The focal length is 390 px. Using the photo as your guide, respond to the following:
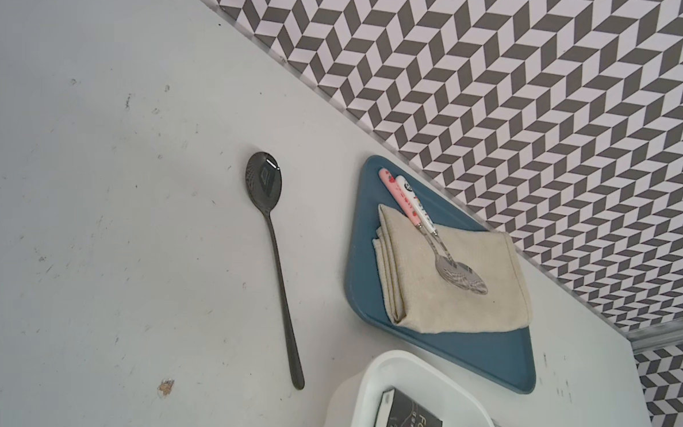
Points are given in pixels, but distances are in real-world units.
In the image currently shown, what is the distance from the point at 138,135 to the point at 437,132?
385 mm

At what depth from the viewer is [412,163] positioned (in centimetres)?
59.5

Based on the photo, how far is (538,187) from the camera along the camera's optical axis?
0.600 m

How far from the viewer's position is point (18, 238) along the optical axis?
250mm

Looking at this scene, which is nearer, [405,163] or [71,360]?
[71,360]

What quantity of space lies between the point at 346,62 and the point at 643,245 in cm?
56.4

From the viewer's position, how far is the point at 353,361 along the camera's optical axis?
0.377 meters

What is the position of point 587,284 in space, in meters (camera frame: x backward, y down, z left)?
(-0.743, 0.124, -0.458)

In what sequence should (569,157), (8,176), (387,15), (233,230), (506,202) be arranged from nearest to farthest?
(8,176) → (233,230) → (387,15) → (569,157) → (506,202)

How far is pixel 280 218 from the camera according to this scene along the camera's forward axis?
1.296 feet

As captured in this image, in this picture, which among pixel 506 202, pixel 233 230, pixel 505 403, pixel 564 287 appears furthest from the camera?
pixel 564 287

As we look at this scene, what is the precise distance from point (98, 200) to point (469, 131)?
456 millimetres

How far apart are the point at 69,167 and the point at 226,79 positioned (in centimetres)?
19.4

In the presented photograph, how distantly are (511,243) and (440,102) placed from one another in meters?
0.224

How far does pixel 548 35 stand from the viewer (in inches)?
17.70

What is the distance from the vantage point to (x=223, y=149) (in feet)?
1.266

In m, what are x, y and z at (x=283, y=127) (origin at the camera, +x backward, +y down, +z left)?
(-0.457, -0.095, 0.069)

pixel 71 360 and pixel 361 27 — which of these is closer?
pixel 71 360

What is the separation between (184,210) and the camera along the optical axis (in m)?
0.333

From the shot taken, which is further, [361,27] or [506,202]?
[506,202]

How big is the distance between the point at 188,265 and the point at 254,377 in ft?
0.336

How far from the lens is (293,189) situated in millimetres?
423

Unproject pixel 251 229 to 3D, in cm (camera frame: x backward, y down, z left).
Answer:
(-36.7, 1.5, 8.6)
